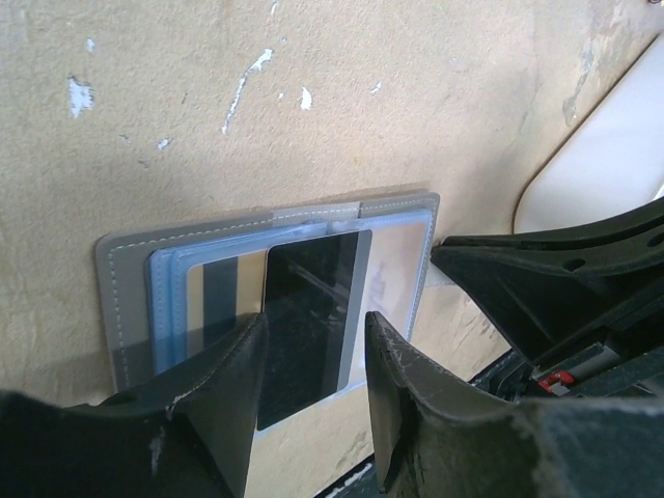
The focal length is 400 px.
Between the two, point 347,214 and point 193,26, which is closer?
point 193,26

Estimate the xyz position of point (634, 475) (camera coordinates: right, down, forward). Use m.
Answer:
(0.022, 0.016, 0.029)

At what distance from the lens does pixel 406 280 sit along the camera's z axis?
0.226 metres

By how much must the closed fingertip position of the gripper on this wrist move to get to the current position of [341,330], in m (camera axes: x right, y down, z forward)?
(0.010, 0.014, 0.052)

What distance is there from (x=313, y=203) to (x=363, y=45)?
0.207ft

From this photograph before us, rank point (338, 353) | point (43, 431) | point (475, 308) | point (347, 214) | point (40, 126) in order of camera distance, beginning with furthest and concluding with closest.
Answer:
point (475, 308) → point (338, 353) → point (347, 214) → point (40, 126) → point (43, 431)

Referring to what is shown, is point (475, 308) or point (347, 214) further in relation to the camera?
point (475, 308)

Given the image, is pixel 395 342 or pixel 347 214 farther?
pixel 347 214

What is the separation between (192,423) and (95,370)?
76 millimetres

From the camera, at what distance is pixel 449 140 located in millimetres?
215

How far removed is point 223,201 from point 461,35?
5.59 inches

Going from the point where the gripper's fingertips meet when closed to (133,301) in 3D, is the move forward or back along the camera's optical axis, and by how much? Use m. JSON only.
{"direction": "back", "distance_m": 0.024}

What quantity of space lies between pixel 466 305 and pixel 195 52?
0.262 metres

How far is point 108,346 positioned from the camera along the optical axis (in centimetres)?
12.3

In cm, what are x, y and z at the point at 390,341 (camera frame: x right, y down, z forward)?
(1.4, 2.4, 10.8)

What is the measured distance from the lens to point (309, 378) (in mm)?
197

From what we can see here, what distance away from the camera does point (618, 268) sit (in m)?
0.159

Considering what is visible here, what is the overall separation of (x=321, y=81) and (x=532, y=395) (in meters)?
0.454

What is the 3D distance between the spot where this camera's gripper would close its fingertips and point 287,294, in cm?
2.3

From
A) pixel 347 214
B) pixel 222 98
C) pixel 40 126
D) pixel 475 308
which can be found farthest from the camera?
pixel 475 308

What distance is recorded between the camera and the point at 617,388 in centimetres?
17.4

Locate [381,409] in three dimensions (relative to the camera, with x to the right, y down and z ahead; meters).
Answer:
(0.011, 0.038, 0.098)

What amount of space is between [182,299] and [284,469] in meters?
0.132

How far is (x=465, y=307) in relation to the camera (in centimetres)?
31.1

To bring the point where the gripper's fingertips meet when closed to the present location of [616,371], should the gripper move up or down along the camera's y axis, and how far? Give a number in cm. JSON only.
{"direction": "down", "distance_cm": 2.7}

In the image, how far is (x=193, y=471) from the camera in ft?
0.224

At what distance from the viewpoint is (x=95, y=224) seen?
0.359ft
